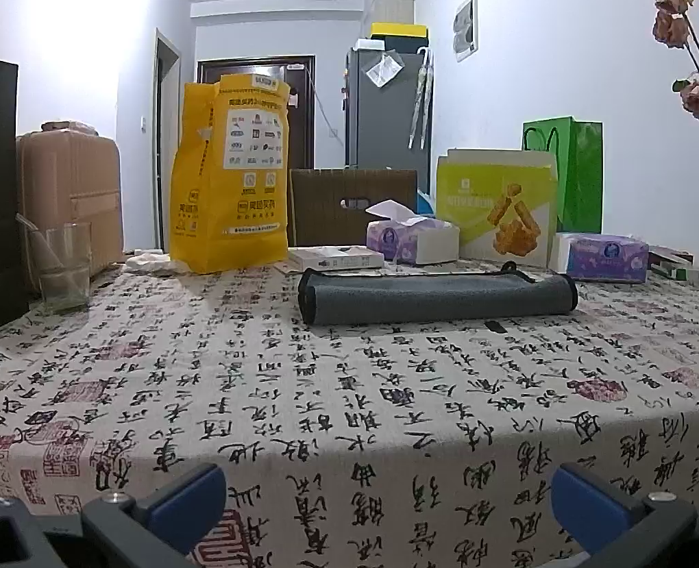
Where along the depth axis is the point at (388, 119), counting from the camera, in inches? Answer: 133.4 inches.
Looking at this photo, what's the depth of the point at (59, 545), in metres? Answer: 0.076 metres.
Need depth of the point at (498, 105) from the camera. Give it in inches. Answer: 85.4 inches.
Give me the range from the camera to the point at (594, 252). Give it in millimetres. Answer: 688 millimetres.
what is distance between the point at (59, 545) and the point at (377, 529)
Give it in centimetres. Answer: 22.6 centimetres.
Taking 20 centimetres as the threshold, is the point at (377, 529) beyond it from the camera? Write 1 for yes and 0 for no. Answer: 1
